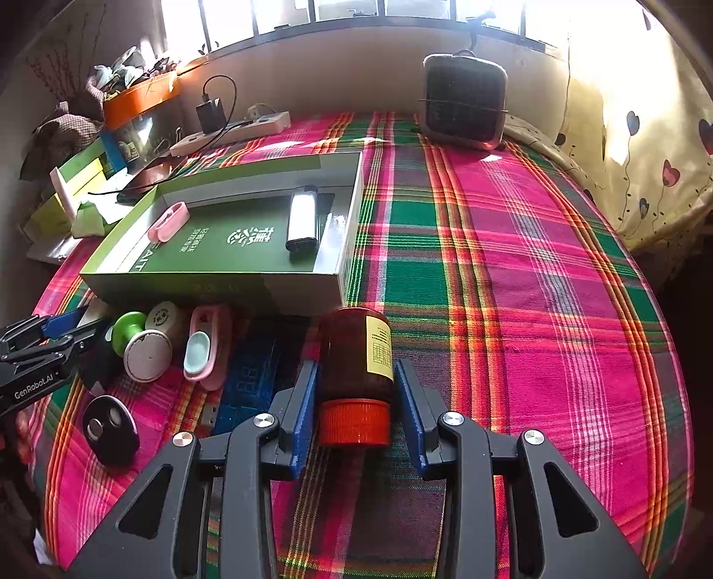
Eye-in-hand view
What would the coordinates of the small heater be in the camera's reference frame (x right, y down, z forward), in cm? Answer: [13.7, -24.4, 26.0]
Using the camera axes x right, y down, z forward, what are the x, y, z coordinates of the brown bottle in cm? Answer: [0.1, 2.3, 10.6]
